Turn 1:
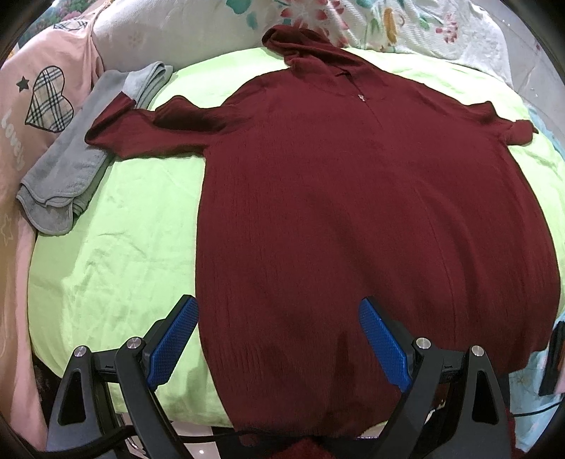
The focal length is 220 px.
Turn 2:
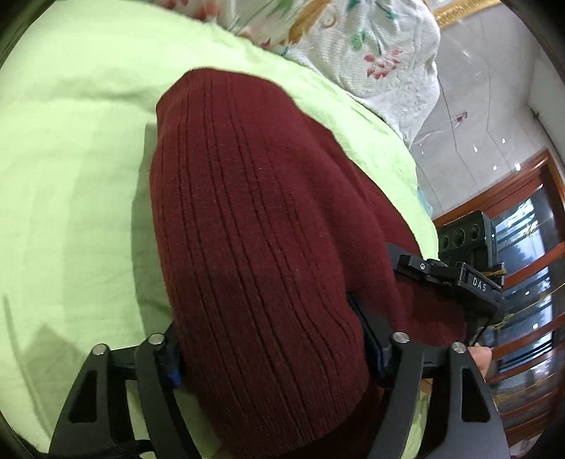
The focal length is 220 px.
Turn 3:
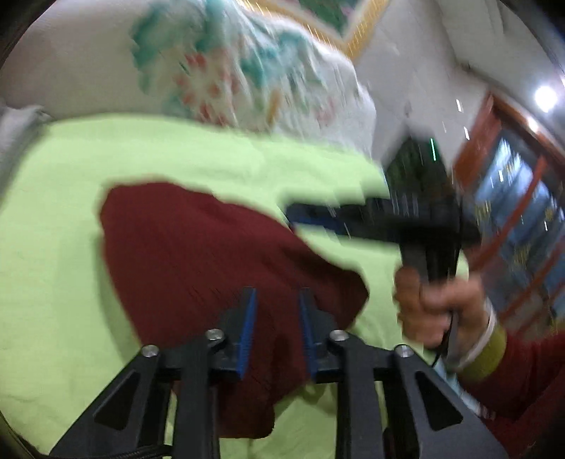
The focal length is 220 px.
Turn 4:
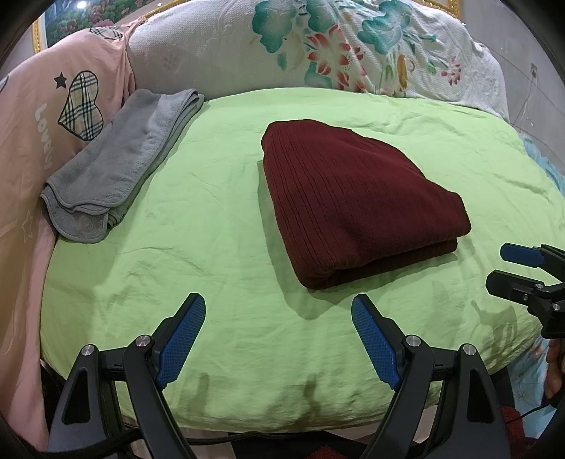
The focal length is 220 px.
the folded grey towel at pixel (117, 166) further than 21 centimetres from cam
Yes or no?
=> Yes.
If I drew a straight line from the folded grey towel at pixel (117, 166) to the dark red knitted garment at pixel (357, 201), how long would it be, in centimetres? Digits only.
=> 43.9
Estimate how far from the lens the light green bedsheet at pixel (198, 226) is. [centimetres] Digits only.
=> 28.4
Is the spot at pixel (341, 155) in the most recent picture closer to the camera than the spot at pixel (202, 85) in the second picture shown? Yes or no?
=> No.
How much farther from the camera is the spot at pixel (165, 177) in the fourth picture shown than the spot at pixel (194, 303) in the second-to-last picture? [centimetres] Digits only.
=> 22.8
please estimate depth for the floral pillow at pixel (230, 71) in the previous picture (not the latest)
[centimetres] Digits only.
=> 42.2
